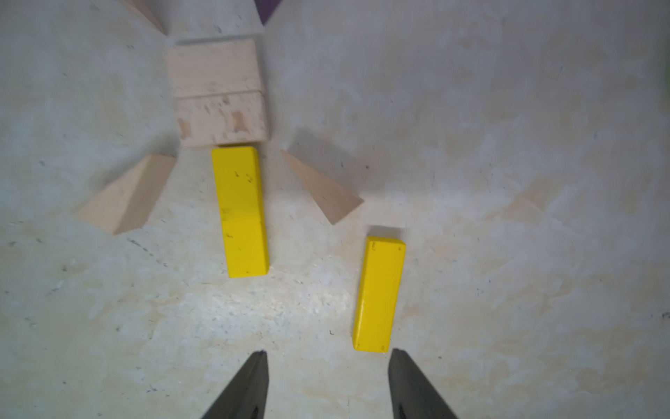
The range from the camera to the square @ (x=217, y=94) is 16 centimetres.
The Euclidean distance from the surface at (x=59, y=232) to the square @ (x=217, y=94) measures 16 centimetres.
Relative to the camera, the surface at (x=59, y=232) sits at a depth of 18 centimetres.
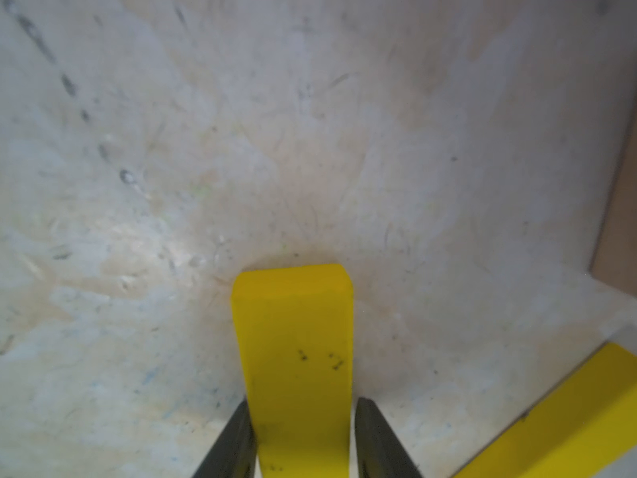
The range from the camera to the yellow bar @ (x=296, y=351) is 7 centimetres.
The Euclidean distance from the yellow bar @ (x=296, y=351) to the surface at (x=333, y=160) measures 5 centimetres.
Relative to the camera, the surface at (x=4, y=348) sits at a depth of 7 centimetres.
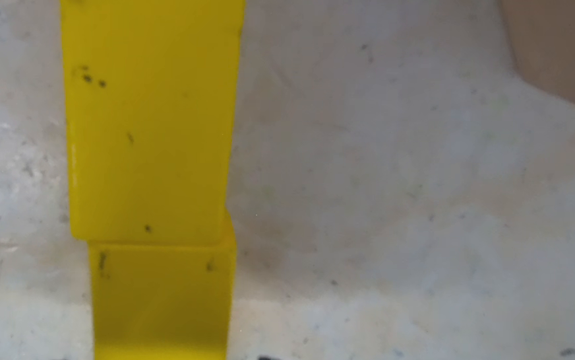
The range from the camera to the surface at (x=512, y=255) is 13 centimetres.
The Euclidean distance from the surface at (x=287, y=173) to the surface at (x=370, y=179) measures 2 centimetres.
Relative to the camera, the surface at (x=394, y=269) sits at a depth of 12 centimetres.
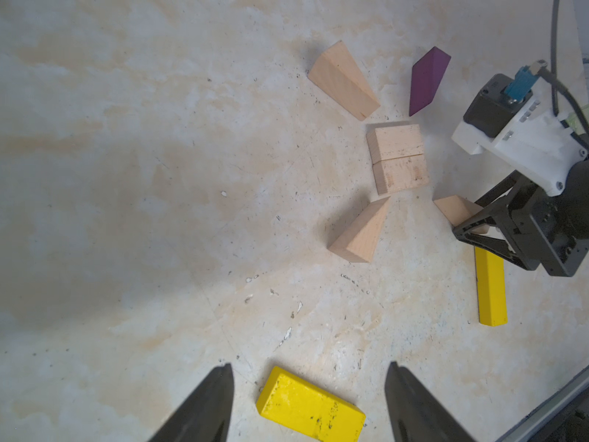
The range from the camera to the flat yellow wooden bar @ (x=310, y=407) is 18 centimetres.
The Euclidean distance from the surface at (x=309, y=58) to the flat yellow wooden bar @ (x=310, y=407) measures 27 centimetres.
Relative to the camera, the surface at (x=529, y=178) sits at a depth of 18 centimetres.
